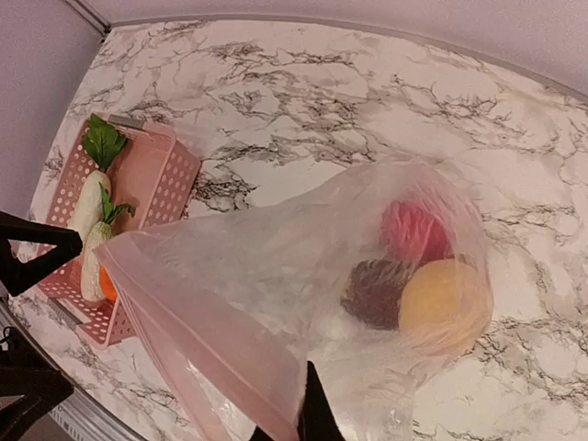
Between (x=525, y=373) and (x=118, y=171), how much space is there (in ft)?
2.14

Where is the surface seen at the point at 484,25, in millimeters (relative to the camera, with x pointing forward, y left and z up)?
(321, -273, 265)

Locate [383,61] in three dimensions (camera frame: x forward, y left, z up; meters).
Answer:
(0.393, -0.136, 0.219)

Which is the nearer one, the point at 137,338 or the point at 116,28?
the point at 137,338

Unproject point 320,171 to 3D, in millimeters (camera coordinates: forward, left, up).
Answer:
(387, -42, 57)

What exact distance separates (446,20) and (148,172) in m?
0.50

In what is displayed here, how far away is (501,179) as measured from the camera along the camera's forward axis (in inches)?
12.88

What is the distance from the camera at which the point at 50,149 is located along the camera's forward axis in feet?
1.91

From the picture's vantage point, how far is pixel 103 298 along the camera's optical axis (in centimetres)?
40.2

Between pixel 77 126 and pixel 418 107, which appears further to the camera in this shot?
pixel 77 126

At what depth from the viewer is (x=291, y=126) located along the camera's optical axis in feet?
1.34

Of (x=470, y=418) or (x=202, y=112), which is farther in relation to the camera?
(x=202, y=112)

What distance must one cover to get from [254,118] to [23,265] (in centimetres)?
34.0

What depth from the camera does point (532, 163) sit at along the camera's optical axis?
1.043ft

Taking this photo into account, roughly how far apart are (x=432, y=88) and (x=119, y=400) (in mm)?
653

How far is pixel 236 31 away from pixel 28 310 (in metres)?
0.68

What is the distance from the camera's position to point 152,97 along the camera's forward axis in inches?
19.12

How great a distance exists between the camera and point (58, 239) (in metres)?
0.15

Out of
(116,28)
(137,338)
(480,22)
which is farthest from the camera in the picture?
(116,28)

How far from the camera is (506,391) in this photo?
10.95 inches

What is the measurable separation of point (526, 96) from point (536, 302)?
27.8 centimetres

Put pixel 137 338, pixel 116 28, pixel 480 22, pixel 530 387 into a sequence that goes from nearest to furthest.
pixel 530 387 → pixel 480 22 → pixel 137 338 → pixel 116 28

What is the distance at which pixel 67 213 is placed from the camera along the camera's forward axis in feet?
1.41
